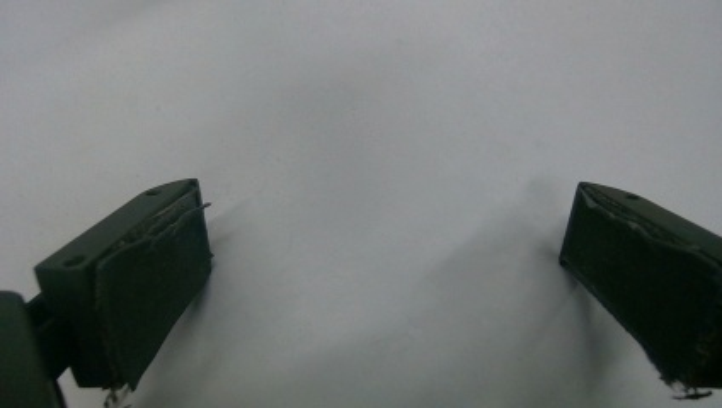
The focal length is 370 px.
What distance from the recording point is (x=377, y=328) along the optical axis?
0.09 m

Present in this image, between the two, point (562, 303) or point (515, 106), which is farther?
point (515, 106)

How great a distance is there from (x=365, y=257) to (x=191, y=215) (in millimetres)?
43

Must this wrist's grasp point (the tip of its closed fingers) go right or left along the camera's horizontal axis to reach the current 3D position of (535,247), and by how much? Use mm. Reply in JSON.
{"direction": "right", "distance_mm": 39}

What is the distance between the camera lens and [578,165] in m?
0.11

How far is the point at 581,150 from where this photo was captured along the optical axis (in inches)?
4.59

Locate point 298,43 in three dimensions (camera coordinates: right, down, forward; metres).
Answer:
(-0.021, -0.055, 0.125)

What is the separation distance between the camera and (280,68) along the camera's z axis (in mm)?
120

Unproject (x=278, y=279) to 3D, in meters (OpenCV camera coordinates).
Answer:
(-0.021, 0.020, 0.096)

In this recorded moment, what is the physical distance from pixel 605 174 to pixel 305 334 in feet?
0.33

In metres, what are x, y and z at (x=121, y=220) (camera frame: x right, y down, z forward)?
(-0.043, 0.003, 0.066)

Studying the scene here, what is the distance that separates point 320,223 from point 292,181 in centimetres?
1.5

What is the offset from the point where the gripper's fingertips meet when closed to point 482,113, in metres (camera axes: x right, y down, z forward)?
(0.029, -0.036, 0.006)

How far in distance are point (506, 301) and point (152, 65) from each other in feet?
0.42

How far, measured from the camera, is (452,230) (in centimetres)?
10.1

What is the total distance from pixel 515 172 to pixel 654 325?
5.8 cm

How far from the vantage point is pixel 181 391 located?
84 mm

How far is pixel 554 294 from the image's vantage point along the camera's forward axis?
3.86 inches

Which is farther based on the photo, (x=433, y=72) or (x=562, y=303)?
(x=433, y=72)

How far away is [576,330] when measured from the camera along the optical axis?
9.5cm

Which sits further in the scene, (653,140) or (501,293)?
(653,140)

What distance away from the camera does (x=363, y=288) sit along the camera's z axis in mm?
94

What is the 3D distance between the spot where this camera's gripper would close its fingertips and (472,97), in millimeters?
50

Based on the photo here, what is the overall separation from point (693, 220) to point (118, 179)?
0.17 meters

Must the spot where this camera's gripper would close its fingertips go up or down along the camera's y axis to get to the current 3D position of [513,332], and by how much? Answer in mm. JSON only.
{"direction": "down", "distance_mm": 26}
